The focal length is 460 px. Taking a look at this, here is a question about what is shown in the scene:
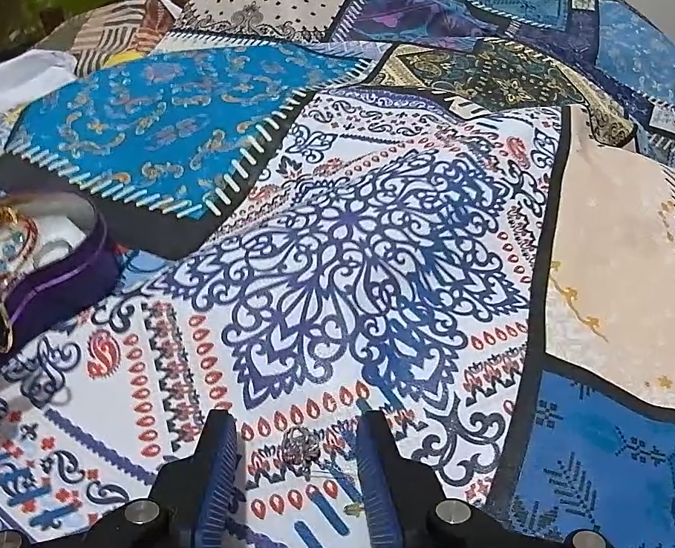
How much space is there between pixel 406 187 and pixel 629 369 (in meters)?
0.112

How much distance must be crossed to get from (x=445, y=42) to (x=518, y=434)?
399 mm

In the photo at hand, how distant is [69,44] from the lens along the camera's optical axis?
2.844 ft

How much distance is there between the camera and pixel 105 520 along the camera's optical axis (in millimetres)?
68

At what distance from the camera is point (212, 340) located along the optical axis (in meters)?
0.142

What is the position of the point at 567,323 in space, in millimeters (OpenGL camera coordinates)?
(87, -17, -157)

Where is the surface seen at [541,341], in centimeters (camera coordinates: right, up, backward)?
(7.1, -2.2, -14.6)

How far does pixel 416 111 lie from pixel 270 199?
11.1 cm

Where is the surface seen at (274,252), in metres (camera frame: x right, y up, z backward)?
(-0.022, 0.007, -0.160)

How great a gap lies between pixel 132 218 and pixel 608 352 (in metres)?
0.241

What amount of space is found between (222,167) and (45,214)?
10.4 cm

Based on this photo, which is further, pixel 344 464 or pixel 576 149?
pixel 576 149

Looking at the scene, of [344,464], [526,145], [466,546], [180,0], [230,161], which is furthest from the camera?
[180,0]

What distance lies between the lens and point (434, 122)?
0.261m

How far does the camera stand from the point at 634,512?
0.343ft

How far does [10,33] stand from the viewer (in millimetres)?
1156

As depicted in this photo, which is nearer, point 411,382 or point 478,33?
point 411,382

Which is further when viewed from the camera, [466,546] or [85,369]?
[85,369]

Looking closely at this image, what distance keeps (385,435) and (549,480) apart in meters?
0.056

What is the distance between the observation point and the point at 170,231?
0.229 meters

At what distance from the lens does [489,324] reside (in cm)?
14.9

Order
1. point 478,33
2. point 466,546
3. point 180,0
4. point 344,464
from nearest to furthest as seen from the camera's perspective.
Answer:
point 466,546
point 344,464
point 478,33
point 180,0

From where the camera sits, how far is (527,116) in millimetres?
224
